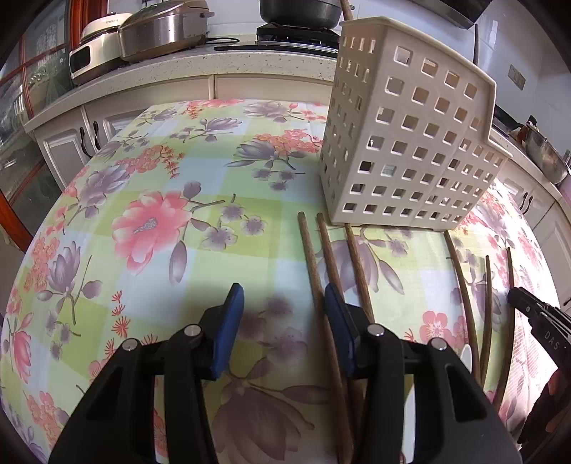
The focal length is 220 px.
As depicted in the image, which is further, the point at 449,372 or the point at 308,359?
the point at 308,359

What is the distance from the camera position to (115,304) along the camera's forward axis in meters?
0.113

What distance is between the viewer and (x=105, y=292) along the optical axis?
11.6cm

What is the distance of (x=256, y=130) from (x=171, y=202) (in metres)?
0.155

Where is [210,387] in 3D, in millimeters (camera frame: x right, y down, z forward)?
(-40, 83, 94)

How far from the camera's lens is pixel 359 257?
0.496 ft

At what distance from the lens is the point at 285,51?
302 mm

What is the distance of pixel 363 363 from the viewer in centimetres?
6.5

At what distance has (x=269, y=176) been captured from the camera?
20.4cm

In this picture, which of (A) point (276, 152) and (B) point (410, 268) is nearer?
(B) point (410, 268)

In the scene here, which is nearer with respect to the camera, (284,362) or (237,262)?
(284,362)

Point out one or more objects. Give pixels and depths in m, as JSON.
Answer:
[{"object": "basket", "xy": [410, 143], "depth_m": 0.108}]

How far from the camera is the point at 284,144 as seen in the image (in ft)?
0.805

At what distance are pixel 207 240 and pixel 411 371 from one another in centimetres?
14.7

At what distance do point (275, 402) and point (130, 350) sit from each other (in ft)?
0.256

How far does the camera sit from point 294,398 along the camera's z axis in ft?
0.312

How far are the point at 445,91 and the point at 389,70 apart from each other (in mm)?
38

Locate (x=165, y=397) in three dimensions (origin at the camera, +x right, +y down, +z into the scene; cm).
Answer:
(-3.5, 4.7, 4.4)
